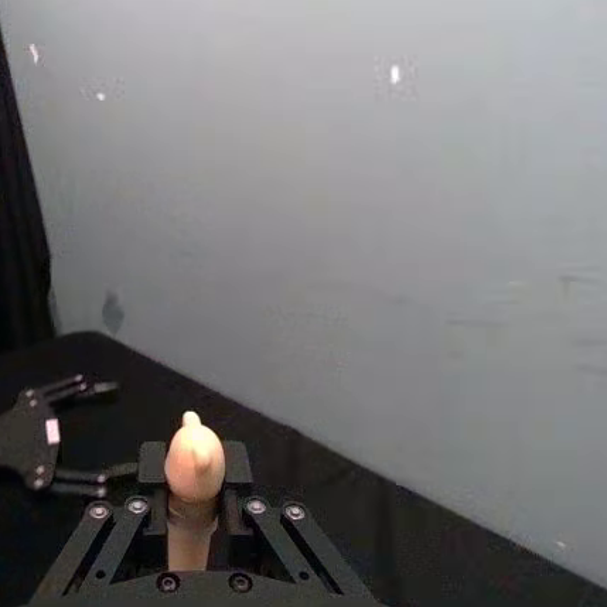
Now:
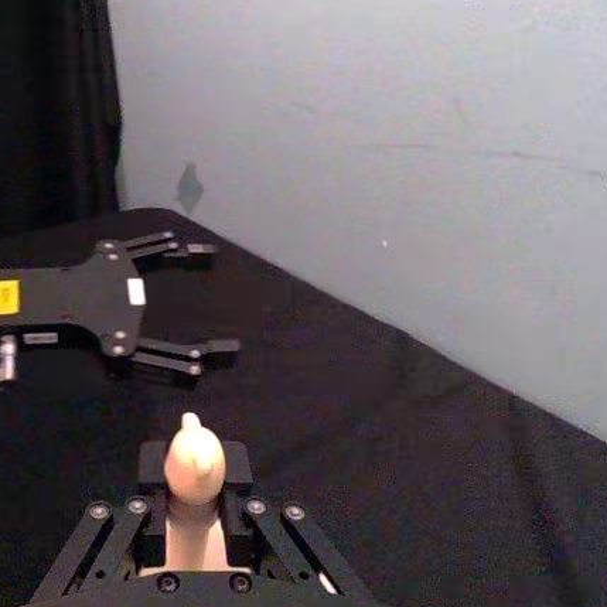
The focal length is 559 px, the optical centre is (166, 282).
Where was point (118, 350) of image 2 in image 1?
[38, 483]
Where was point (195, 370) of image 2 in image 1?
[102, 492]
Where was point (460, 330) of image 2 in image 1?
[335, 424]
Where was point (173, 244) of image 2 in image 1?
[82, 385]
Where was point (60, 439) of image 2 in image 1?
[0, 564]
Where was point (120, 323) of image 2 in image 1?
[40, 459]
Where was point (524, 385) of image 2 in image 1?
[387, 466]
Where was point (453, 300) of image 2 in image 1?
[326, 400]
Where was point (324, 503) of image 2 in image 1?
hidden
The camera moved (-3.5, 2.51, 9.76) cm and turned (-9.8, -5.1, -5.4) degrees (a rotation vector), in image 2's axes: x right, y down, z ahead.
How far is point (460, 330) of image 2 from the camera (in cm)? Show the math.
Same point in image 1: (335, 424)
Lens distortion: small
With the camera's turn undone = (335, 424) rotated by (9.8, 5.1, 5.4) degrees = (375, 346)
Parallax in x = 375 - 460 = -85 px
Pixels from centre = 375 - 166 = 209 px
Depth = (focal length * move right - pixels from centre * move ahead) / parallax = (559 * (-3.5) - 209 * 9.76) / (-85) = (-1956.5 - 2039.84) / (-85) = -3996.34 / (-85) = 47.0 cm
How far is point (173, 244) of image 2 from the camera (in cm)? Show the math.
Same point in image 1: (82, 385)
Lens distortion: small
With the camera's turn undone = (82, 385) rotated by (9.8, 5.1, 5.4) degrees = (129, 282)
Parallax in x = 129 - 173 = -44 px
Pixels from centre = 129 - 166 = -37 px
Depth = (focal length * move right - pixels from centre * move ahead) / parallax = (559 * (-3.5) - (-37) * 9.76) / (-44) = (-1956.5 - (-361.12)) / (-44) = -1595.38 / (-44) = 36.3 cm
